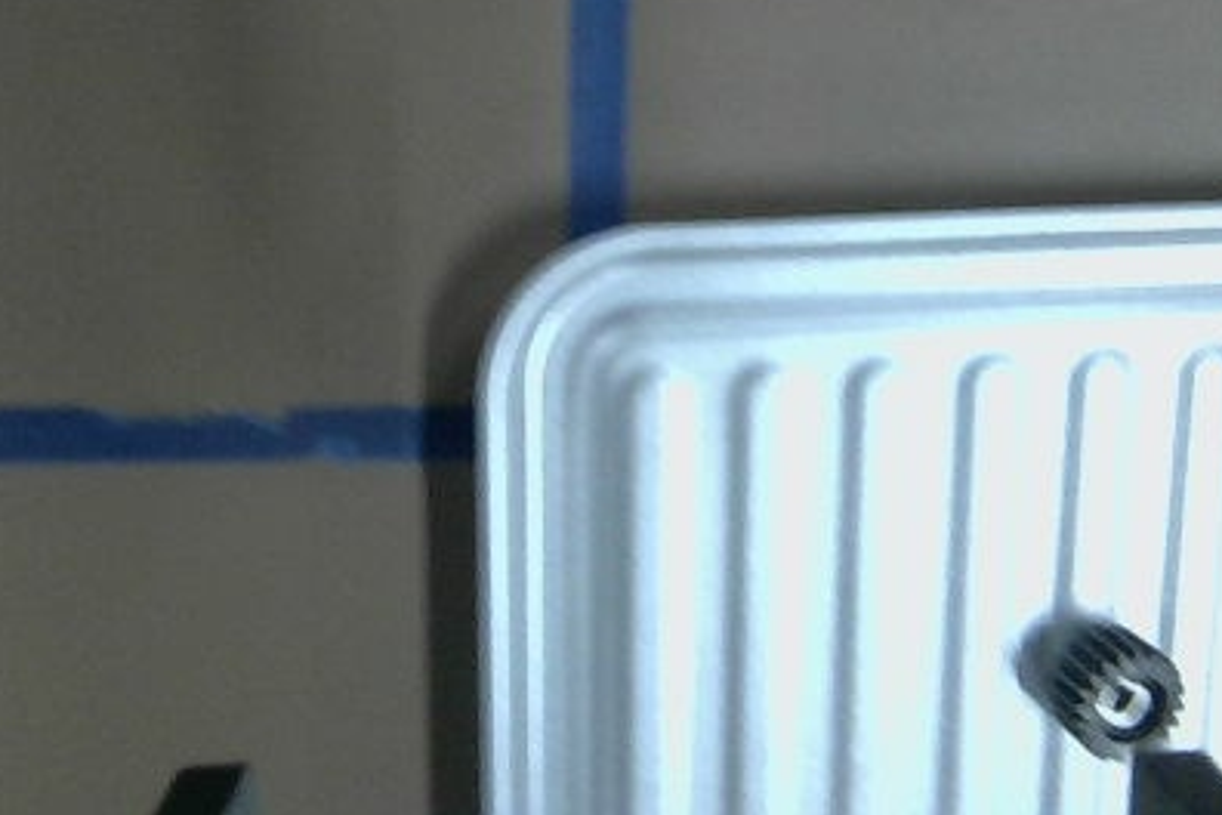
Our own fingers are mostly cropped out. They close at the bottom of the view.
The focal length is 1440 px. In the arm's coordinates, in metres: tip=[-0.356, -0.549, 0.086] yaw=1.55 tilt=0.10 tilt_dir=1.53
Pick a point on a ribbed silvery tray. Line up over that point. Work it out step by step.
Ribbed silvery tray: at (800, 461)
Going straight down, the gripper lands at: (597, 557)
Gap right in the picture ≈ 0.036 m
Gap up in the picture ≈ 0.016 m
Picture right, in the arm's axes = (cos(yaw), sin(yaw)) = (cos(1.55), sin(1.55)) = (0.021, 1.000)
Picture up, in the arm's axes = (-sin(yaw), cos(yaw)) = (-1.000, 0.021)
Move = gap right * picture right + gap up * picture up = 0.036 * (0.021, 1.000) + 0.016 * (-1.000, 0.021) = (-0.015, 0.036) m
Target = tip + move = (-0.356, -0.549) + (-0.015, 0.036) = (-0.371, -0.513) m
Length of the move = sqrt((-0.015)^2 + 0.036^2) = 0.039 m
Already lined up (within 0.02 m)? 0.039 >= 0.02, so no
